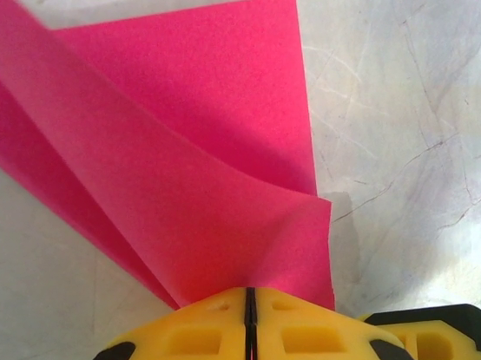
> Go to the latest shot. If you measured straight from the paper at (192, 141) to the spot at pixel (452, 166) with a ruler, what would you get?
134 millimeters.
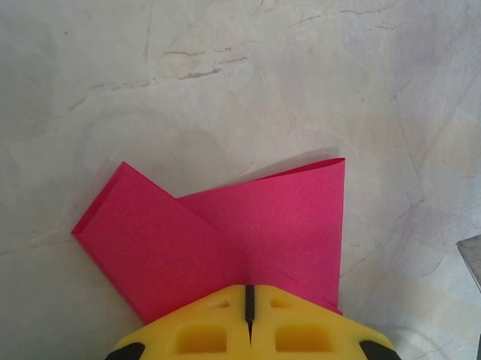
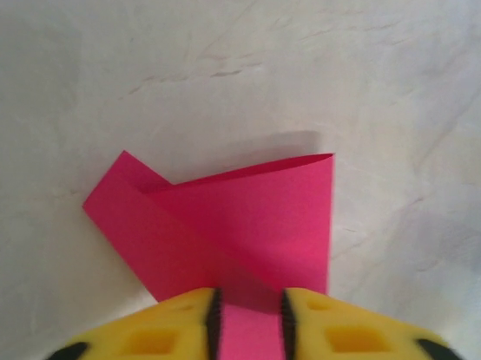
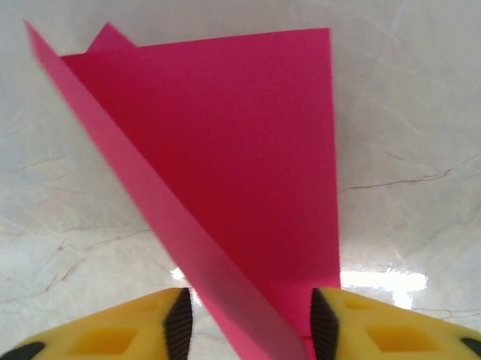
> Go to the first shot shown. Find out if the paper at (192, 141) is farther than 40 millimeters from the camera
Yes.
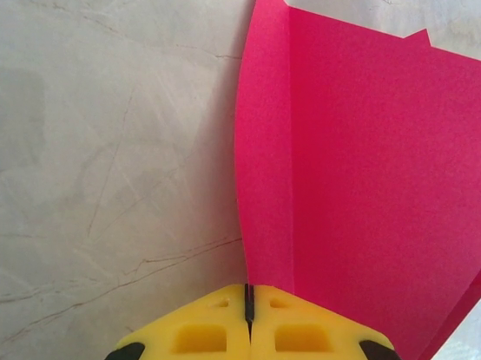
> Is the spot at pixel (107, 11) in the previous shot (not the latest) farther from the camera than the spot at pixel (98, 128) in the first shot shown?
Yes.
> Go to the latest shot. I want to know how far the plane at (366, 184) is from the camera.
104 millimeters.
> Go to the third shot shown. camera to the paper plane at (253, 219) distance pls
106 millimeters.
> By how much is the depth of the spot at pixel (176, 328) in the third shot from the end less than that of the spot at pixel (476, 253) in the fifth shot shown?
34 millimeters.
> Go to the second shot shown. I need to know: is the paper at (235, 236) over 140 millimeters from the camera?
No.
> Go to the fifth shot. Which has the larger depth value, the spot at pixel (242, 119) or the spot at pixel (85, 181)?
The spot at pixel (242, 119).
